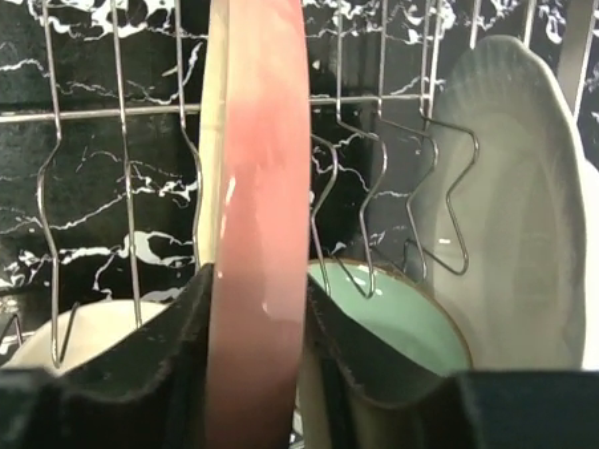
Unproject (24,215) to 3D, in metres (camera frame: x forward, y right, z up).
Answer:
(0.258, -0.142, 0.004)

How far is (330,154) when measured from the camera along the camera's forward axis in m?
0.337

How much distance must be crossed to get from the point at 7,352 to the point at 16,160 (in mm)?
108

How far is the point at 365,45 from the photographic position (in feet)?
1.069

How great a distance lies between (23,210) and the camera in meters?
0.257

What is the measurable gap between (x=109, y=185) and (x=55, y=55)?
0.071 metres

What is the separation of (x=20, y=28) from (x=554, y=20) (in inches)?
14.45

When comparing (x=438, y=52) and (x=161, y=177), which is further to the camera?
(x=438, y=52)

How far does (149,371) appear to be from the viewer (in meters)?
0.077

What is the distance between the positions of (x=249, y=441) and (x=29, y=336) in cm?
23.0

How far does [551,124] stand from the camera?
167mm

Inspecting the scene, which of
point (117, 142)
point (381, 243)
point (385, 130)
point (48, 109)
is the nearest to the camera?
point (48, 109)

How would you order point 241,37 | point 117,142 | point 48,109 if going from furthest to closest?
1. point 117,142
2. point 48,109
3. point 241,37

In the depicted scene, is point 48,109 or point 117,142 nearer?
point 48,109

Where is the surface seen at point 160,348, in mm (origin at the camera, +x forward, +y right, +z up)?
(88, -24, -21)

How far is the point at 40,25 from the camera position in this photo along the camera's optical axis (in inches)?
9.30

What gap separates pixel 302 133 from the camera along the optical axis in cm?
9.4

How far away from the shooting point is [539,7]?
0.387 meters

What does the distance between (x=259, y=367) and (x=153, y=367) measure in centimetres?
2.0

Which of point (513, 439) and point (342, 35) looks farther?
point (342, 35)

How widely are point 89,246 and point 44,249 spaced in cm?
2.3

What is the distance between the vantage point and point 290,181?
0.093 metres

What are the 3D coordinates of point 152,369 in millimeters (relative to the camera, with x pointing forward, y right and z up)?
(78, -22, -22)
